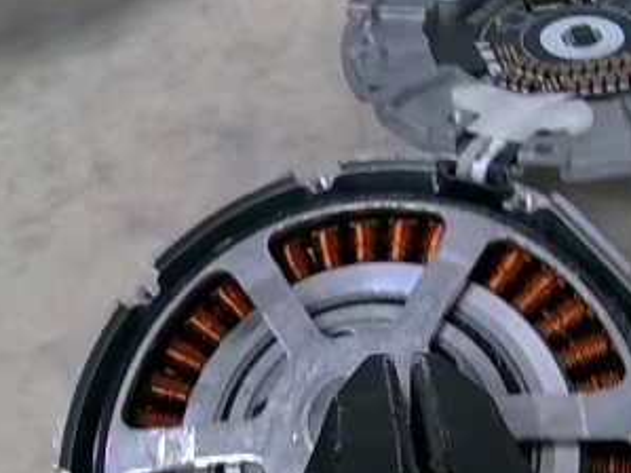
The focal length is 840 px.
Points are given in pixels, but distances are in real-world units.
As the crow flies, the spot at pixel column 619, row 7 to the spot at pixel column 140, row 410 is 117 mm.
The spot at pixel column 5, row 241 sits 172 mm from the camera.
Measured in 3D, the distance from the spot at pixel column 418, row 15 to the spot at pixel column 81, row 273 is 84 mm.
